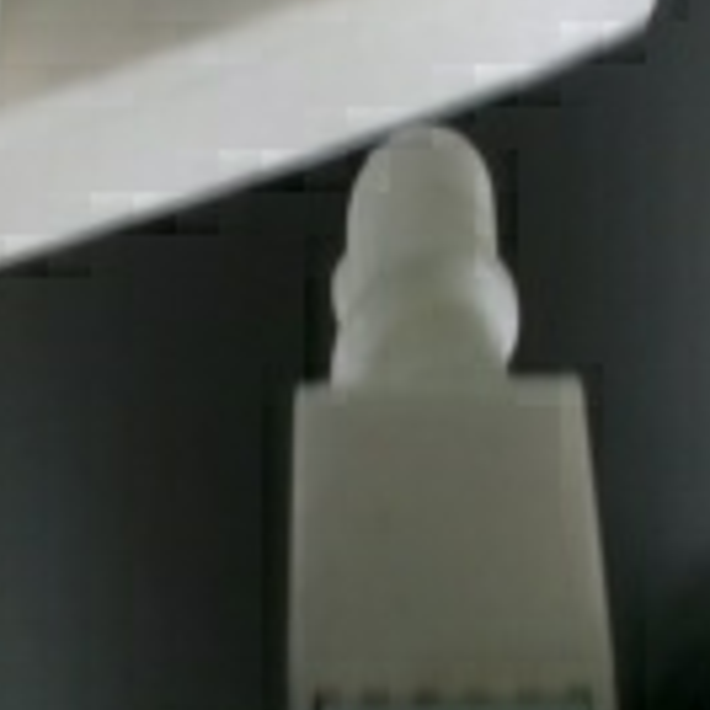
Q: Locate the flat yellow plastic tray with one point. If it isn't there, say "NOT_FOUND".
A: NOT_FOUND
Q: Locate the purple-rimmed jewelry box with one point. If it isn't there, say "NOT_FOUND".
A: NOT_FOUND
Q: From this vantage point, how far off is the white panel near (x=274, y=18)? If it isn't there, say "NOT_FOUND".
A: 19 cm.
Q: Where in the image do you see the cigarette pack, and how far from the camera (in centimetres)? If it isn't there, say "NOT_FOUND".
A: NOT_FOUND
